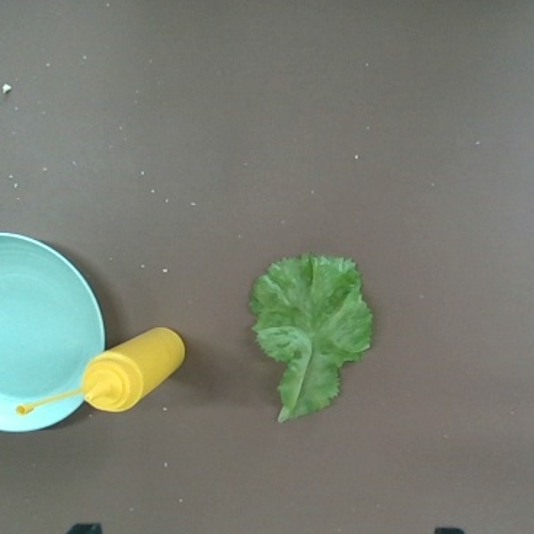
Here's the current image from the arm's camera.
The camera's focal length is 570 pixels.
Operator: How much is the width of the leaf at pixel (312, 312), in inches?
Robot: 4.4 inches
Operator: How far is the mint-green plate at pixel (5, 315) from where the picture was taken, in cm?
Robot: 57.0 centimetres
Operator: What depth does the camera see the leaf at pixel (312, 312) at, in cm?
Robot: 54.9 centimetres
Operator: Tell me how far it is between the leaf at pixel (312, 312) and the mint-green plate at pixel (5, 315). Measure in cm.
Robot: 31.3 centimetres
